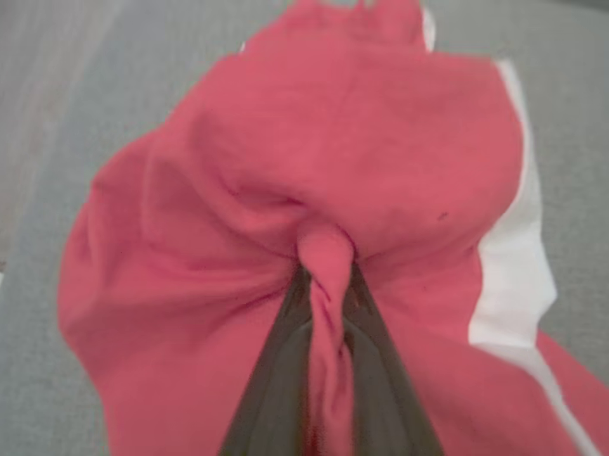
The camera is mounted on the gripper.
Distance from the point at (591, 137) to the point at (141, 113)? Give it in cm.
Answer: ~20.1 centimetres
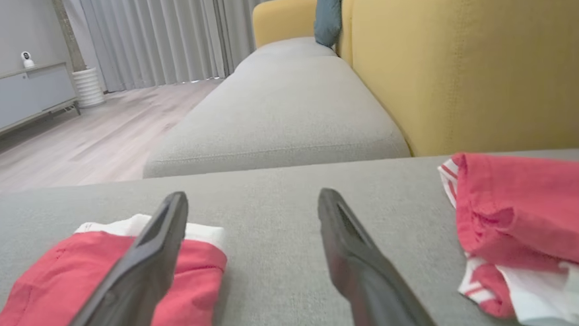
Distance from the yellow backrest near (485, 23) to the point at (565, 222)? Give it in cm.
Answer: ~35.3 centimetres
